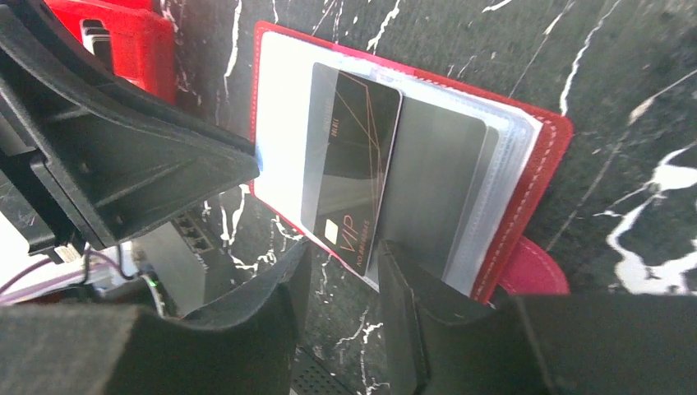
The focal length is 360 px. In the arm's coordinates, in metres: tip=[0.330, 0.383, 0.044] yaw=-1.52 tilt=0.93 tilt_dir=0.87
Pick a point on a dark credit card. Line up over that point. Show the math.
Dark credit card: at (357, 132)
Where the gripper would land: (385, 229)
Gap right in the picture ≈ -0.007 m
Gap up in the picture ≈ 0.045 m
Picture right, in the arm's axes = (cos(yaw), sin(yaw)) = (cos(-1.52), sin(-1.52)) = (0.051, -0.999)
Picture up, in the arm's axes = (-sin(yaw), cos(yaw)) = (0.999, 0.051)
Move = gap right × picture right + gap up × picture up = -0.007 × (0.051, -0.999) + 0.045 × (0.999, 0.051) = (0.045, 0.009) m
New position = tip + move = (0.330, 0.383) + (0.045, 0.009) = (0.375, 0.392) m
Length of the move = √(0.045² + 0.009²) = 0.046 m
Lined up before the move (within 0.02 m)? 0.046 ≥ 0.02, so no
